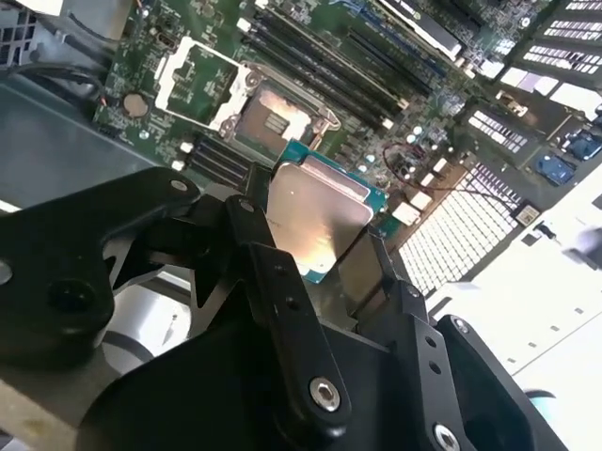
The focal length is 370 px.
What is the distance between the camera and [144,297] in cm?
40.7

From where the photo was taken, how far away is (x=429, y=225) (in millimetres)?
339

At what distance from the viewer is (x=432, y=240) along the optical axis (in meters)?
0.325

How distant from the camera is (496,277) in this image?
0.808 feet

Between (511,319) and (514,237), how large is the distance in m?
0.341

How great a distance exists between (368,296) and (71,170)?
33.5 cm

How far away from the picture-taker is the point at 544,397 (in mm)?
614

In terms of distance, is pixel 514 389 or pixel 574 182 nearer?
pixel 514 389

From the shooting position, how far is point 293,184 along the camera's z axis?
5.24 inches

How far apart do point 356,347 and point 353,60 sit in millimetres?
282

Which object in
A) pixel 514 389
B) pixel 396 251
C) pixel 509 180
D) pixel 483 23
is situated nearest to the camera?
pixel 514 389

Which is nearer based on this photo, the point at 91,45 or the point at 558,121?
the point at 558,121

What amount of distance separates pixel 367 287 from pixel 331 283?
23.4cm

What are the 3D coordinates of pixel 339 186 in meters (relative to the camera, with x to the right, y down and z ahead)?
(0.014, -0.014, 0.135)

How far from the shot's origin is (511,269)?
0.243 metres

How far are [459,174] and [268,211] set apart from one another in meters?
0.252

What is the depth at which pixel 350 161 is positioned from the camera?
1.178 ft

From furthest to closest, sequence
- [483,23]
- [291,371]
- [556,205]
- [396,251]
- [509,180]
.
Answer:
[396,251]
[483,23]
[509,180]
[556,205]
[291,371]

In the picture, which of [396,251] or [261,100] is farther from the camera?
[396,251]

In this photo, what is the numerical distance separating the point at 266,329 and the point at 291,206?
0.072m

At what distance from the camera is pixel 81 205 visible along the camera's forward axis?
0.081 m

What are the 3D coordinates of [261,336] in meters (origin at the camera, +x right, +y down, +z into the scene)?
(-0.007, 0.022, 0.072)

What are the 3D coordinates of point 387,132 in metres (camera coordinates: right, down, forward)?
(0.080, -0.085, 0.344)
